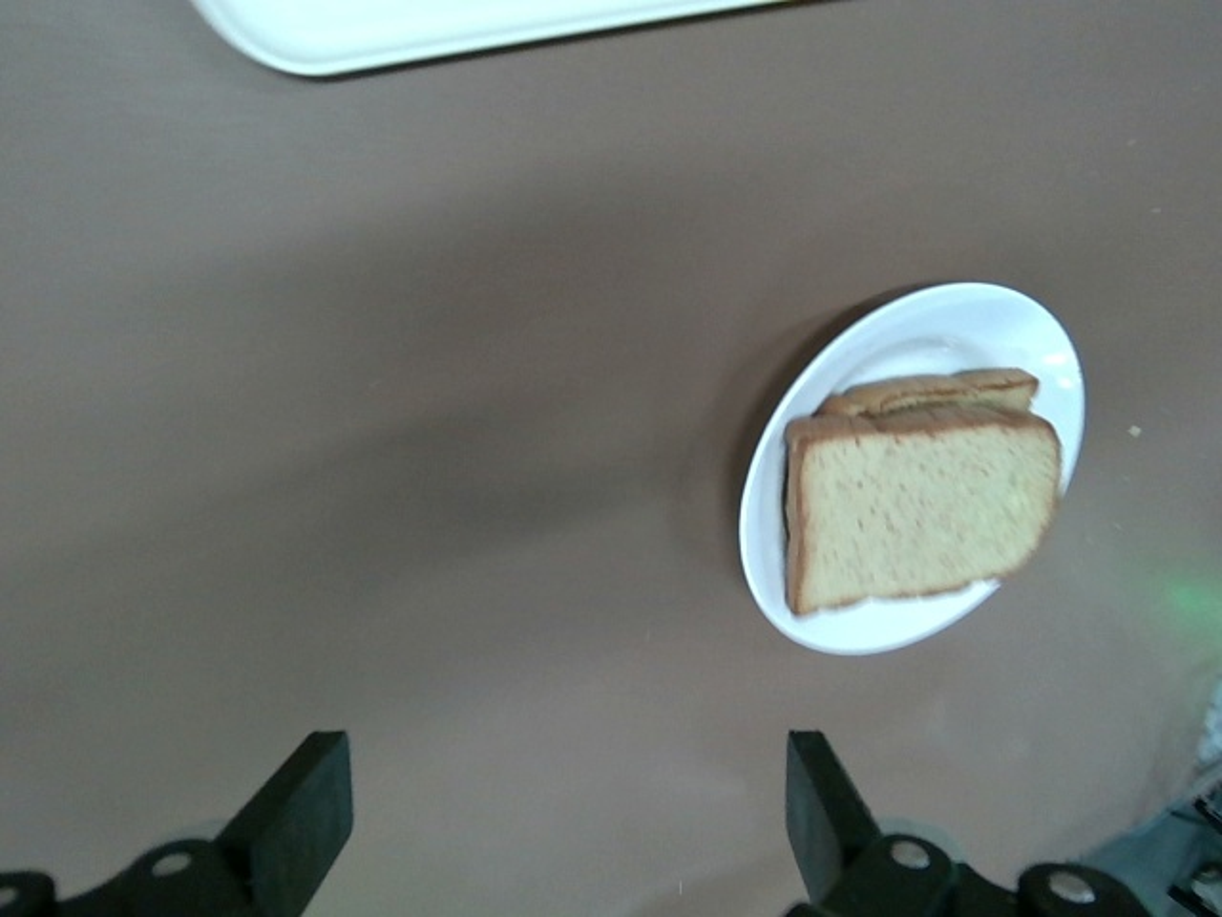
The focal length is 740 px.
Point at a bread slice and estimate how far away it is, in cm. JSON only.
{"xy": [923, 501], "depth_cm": 37.2}
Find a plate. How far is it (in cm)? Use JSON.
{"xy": [951, 325], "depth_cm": 38.5}
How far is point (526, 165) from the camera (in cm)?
30.4
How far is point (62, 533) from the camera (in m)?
0.30
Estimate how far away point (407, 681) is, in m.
0.38
